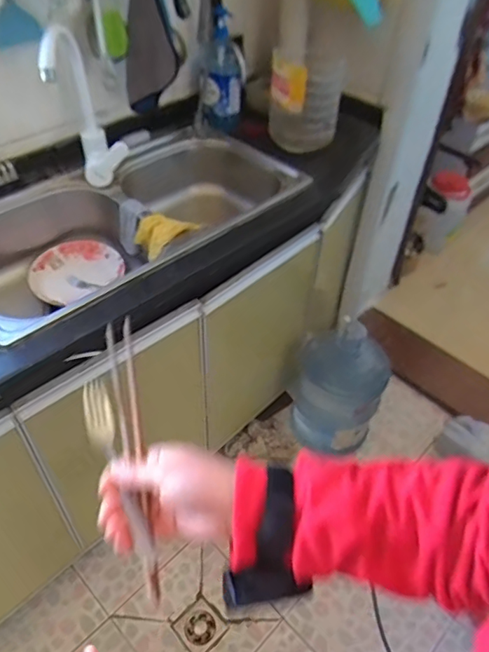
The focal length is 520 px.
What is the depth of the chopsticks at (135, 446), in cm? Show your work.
Edge pixels: (123, 322), (157, 605)
Physical size ~ 25.0 cm
Size in pixels = sqrt((157 - 123)**2 + (605 - 322)**2) = 285 px
Distance = focal length * physical size / size in pixels = 520 * 25.0 / 285 = 45.6 cm
